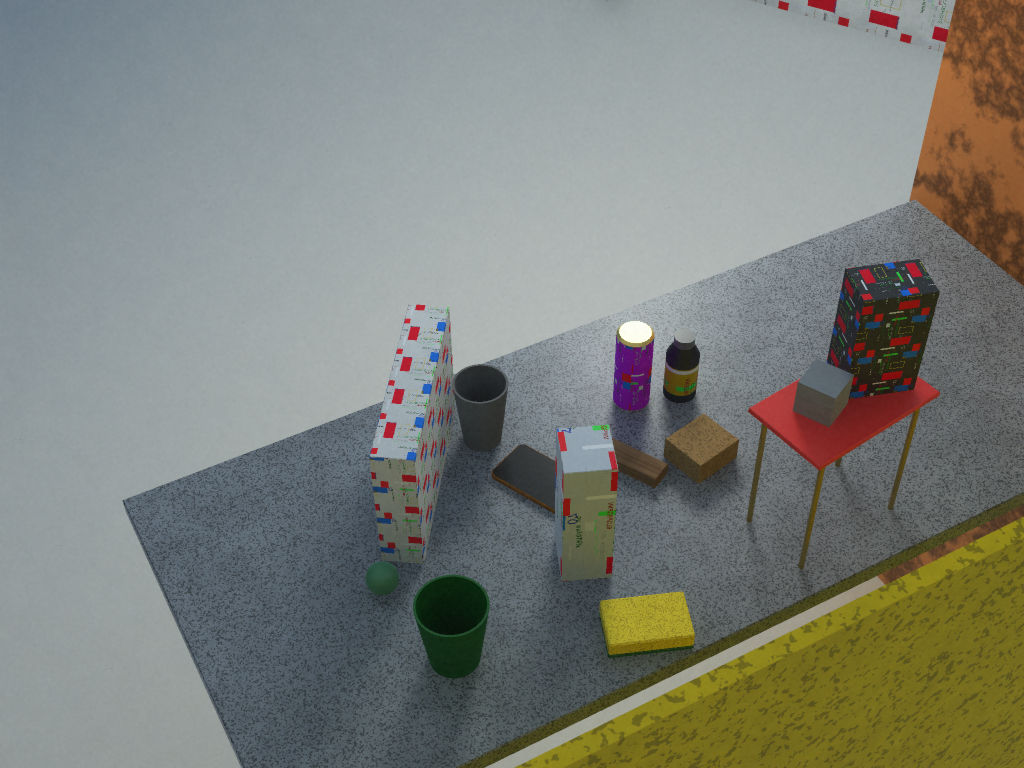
Which one is less deep in the scene, the can located at (633, 365) or the box located at (883, 326)?
the box
Please verify whether the lens is less than 14 ft from the sponge located at (646, 624).
Yep
The surface at (1008, 305) or the surface at (273, 12): which one is farther away from the camera?
The surface at (273, 12) is further away.
